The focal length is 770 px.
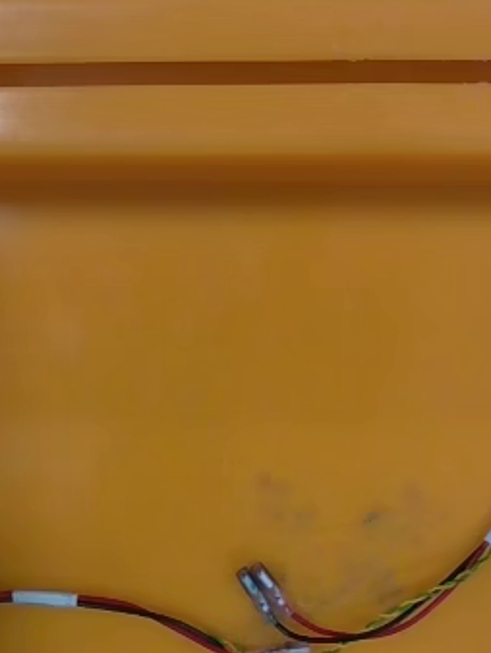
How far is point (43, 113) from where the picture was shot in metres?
0.175

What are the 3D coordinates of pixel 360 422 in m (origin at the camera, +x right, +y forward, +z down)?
(0.038, 0.247, 0.032)

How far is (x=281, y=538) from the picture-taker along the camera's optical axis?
10.05 inches

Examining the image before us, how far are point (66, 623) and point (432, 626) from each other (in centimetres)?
12.9

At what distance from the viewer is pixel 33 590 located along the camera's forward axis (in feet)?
0.870

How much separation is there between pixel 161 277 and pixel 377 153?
93 millimetres

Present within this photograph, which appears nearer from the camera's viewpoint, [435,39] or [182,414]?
[435,39]

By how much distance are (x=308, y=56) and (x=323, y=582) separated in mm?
171

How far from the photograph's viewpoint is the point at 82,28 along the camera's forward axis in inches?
6.77

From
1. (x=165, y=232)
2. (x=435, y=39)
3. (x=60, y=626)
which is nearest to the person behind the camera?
(x=435, y=39)

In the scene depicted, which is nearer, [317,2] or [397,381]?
[317,2]

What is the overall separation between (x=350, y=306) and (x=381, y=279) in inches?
0.50

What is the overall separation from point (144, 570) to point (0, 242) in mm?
119

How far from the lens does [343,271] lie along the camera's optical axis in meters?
0.240

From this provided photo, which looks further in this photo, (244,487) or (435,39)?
(244,487)

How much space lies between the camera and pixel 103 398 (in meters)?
0.252

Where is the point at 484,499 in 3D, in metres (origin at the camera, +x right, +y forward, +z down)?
(0.080, 0.248, 0.058)

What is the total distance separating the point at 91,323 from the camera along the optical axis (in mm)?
249

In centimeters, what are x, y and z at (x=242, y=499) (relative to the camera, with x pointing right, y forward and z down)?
(-0.1, 25.4, 5.8)

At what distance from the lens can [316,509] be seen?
0.253 metres

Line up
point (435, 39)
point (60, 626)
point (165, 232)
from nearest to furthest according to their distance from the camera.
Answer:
point (435, 39), point (165, 232), point (60, 626)

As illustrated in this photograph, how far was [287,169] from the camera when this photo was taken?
0.233 meters
